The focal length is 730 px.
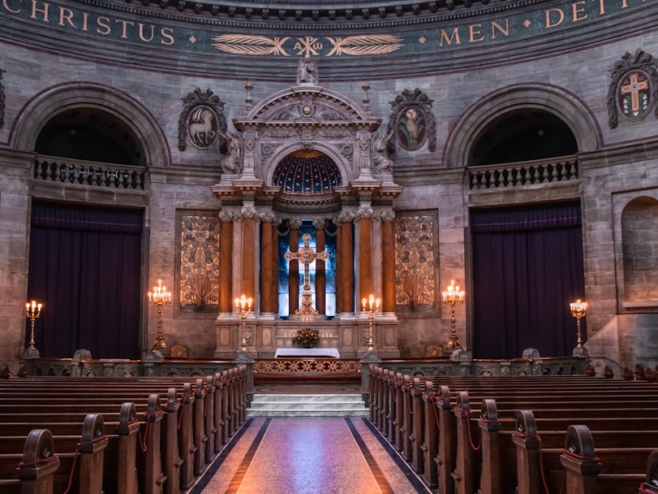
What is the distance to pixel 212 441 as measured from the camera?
424 inches

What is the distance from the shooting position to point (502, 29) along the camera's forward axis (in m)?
23.6

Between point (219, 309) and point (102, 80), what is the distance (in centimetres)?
812

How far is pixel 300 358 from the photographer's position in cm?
1930

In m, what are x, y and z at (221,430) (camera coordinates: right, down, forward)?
(-1.74, 2.95, 11.68)

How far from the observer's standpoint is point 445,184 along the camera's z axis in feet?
77.7

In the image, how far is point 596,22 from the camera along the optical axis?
72.3ft

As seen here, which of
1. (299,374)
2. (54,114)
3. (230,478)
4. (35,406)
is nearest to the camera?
(35,406)

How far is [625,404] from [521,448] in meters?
3.11

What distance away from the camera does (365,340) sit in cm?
2196

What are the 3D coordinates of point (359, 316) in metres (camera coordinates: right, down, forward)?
(0.94, 2.12, 22.21)

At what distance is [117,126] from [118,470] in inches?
764

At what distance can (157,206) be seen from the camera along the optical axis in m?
23.1

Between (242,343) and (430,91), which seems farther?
(430,91)

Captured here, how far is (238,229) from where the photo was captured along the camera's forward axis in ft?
73.7

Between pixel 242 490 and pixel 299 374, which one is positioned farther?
pixel 299 374

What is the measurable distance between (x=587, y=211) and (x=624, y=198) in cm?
108

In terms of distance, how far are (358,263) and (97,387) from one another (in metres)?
12.7

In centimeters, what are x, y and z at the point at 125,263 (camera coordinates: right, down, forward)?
(-663, 54, 2347)

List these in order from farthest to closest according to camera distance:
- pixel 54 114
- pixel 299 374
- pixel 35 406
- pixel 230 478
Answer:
pixel 54 114
pixel 299 374
pixel 230 478
pixel 35 406

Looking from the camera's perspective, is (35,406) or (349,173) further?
(349,173)

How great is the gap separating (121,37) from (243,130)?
5.03 metres

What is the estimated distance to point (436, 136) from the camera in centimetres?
2397
